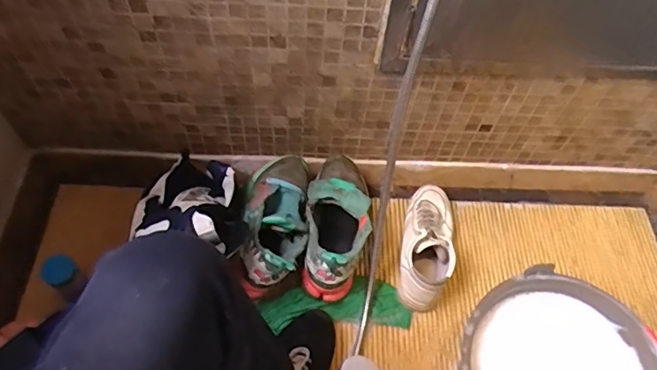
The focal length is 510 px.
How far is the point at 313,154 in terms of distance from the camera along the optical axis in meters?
1.072

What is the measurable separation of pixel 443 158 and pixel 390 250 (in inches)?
10.07

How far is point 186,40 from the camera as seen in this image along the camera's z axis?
0.824 metres

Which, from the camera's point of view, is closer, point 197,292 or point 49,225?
point 197,292

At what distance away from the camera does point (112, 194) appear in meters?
1.039

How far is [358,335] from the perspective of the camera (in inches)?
33.50

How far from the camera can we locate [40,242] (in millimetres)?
1006

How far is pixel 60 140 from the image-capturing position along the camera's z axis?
1.148 metres

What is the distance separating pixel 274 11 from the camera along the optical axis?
2.466 feet

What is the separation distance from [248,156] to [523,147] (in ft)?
1.901

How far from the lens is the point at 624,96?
0.922 meters

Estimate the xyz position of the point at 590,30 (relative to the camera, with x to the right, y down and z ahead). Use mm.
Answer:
(417, -246, 805)

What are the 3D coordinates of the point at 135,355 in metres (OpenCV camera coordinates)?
(-0.136, 0.121, 0.357)

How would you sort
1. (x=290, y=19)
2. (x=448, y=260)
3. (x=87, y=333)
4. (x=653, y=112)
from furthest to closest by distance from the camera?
(x=653, y=112) → (x=448, y=260) → (x=290, y=19) → (x=87, y=333)

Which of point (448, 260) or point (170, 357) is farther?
point (448, 260)

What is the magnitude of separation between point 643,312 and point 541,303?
29.9cm

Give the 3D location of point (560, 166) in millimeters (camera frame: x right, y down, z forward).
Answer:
(505, -39, 1097)

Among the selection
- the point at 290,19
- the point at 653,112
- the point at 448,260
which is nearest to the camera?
the point at 290,19

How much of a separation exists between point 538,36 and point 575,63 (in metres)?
0.097

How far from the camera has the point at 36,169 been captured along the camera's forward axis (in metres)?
1.067

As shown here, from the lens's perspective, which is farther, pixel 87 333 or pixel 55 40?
pixel 55 40

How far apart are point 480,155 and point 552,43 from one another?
0.303 metres

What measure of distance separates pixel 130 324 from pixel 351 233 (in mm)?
597
